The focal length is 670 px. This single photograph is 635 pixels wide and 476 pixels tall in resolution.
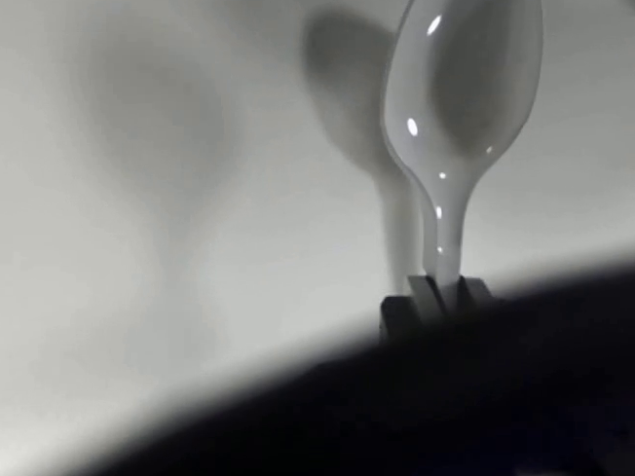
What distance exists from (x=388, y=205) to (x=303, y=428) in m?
0.108

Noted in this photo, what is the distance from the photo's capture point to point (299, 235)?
0.637ft

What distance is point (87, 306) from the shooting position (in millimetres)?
178

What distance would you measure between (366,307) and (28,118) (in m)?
0.110

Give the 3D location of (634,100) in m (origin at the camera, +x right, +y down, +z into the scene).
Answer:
(0.106, -0.046, 0.224)

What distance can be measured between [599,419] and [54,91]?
138 millimetres

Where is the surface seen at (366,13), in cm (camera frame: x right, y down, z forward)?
(1.4, -6.2, 18.3)

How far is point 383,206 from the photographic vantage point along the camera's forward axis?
0.660 ft

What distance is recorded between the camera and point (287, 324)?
0.200 m

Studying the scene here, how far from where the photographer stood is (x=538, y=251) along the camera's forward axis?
0.743ft

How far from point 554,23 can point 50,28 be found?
14.5 centimetres

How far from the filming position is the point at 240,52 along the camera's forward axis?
17.4cm

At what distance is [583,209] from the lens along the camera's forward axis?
0.228 m

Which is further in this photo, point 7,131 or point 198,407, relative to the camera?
point 198,407

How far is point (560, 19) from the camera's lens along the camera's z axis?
0.674 feet

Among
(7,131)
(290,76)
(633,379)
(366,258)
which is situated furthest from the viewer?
(366,258)

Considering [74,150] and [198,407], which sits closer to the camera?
[74,150]
